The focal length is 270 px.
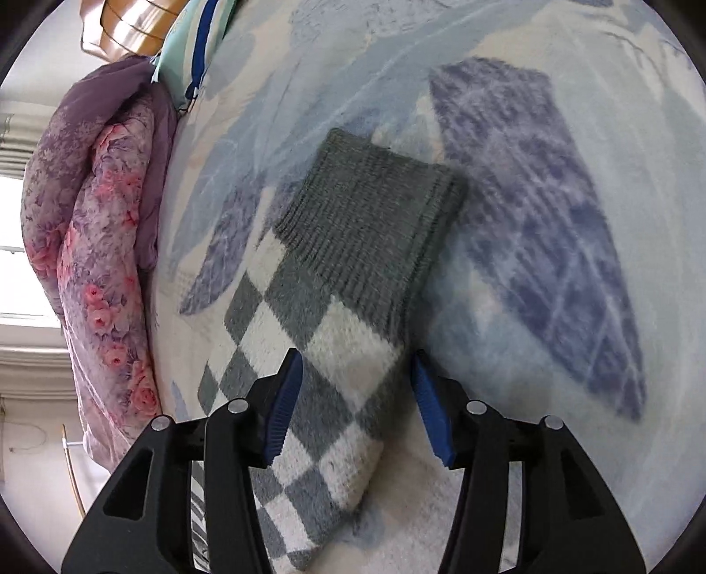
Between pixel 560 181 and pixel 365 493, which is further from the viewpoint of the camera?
pixel 365 493

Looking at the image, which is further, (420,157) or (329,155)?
(329,155)

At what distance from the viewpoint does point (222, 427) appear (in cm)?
6.5

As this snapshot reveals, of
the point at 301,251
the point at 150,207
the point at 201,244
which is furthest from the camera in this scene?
the point at 150,207

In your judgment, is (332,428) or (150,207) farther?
(150,207)

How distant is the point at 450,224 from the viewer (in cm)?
11.7

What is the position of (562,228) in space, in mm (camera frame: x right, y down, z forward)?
(93, -26, 90)

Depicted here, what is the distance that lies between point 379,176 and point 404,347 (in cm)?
8.8

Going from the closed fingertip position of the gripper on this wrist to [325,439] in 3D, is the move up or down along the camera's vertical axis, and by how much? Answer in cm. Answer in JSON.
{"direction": "down", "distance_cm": 4.5}

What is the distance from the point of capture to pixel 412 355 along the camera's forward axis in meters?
0.123

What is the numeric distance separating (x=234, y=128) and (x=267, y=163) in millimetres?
105

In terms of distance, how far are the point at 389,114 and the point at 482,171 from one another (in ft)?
0.235

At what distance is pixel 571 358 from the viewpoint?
0.085 metres

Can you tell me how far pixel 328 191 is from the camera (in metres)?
0.154

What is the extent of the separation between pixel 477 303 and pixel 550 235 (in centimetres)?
4.6

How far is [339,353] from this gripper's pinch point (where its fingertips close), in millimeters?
8

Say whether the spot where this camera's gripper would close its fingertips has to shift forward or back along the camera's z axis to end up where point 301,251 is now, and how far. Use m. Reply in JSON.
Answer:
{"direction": "forward", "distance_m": 0.026}

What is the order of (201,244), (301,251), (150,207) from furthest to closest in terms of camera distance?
1. (150,207)
2. (201,244)
3. (301,251)

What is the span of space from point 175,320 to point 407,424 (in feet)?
1.021

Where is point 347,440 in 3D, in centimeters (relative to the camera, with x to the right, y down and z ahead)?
(-0.2, 7.8, 12.3)

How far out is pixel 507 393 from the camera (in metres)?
0.101

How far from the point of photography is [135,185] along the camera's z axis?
0.308m

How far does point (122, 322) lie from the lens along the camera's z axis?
0.304 metres

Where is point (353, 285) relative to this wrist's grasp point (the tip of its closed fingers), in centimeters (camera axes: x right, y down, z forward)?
(0.0, -3.8, 0.3)

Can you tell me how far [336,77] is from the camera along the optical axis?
16.8 centimetres

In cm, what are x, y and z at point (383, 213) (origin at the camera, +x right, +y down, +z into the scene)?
(1.6, -3.8, 13.1)

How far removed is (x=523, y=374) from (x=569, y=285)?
1.73 inches
